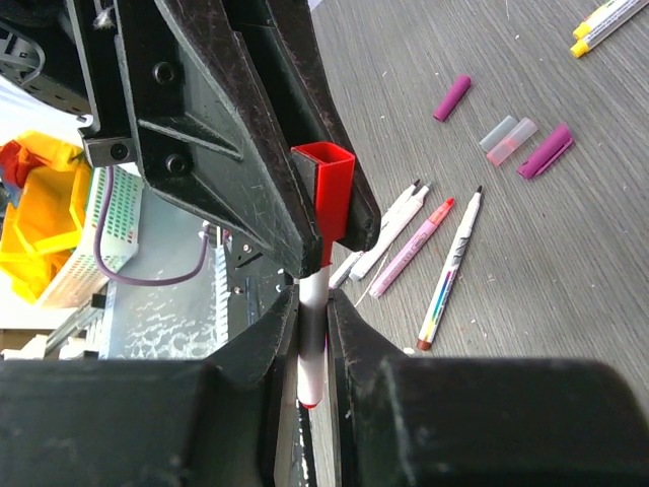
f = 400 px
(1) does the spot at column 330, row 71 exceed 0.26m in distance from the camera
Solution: yes
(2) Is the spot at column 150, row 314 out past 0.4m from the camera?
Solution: yes
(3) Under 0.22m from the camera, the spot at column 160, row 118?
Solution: yes
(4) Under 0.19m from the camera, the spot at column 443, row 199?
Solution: no
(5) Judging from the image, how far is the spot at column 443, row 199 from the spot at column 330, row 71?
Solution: Approximately 0.263m.
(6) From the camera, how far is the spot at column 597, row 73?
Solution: Depth: 0.277m.
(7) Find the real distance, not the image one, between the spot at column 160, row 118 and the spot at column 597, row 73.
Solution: Close to 0.299m.
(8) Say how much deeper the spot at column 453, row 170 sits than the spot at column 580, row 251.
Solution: Looks like 0.082m.
